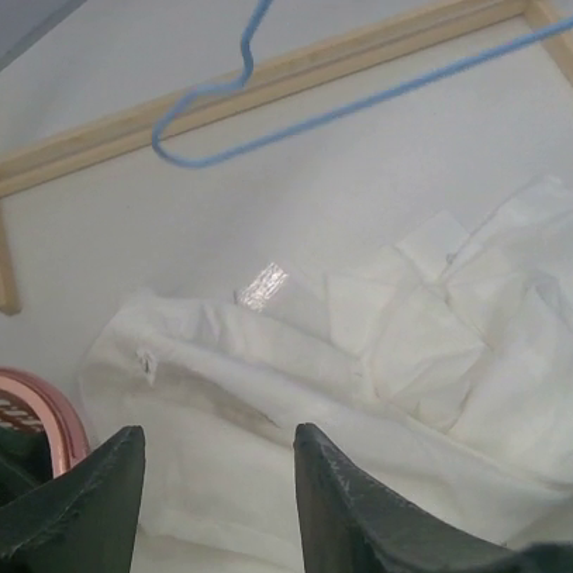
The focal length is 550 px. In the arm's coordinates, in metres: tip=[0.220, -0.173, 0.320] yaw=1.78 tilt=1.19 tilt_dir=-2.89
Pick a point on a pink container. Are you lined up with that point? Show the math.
Pink container: at (11, 397)
Spot straight below the gripper: (269, 506)
Error right in the picture ≈ -0.138 m
Error up in the picture ≈ 0.050 m
Picture right, in the arm's axes = (cos(yaw), sin(yaw)) = (cos(1.78), sin(1.78)) = (-0.208, 0.978)
Picture up, in the arm's axes = (-sin(yaw), cos(yaw)) = (-0.978, -0.208)
Move = error right × picture right + error up × picture up = -0.138 × (-0.208, 0.978) + 0.050 × (-0.978, -0.208) = (-0.020, -0.145) m
New position = tip + move = (0.220, -0.173) + (-0.020, -0.145) = (0.200, -0.318) m
Length of the move = √((-0.020)² + (-0.145)²) = 0.146 m
Lined up (within 0.02 m)? 0.146 ≥ 0.02, so no
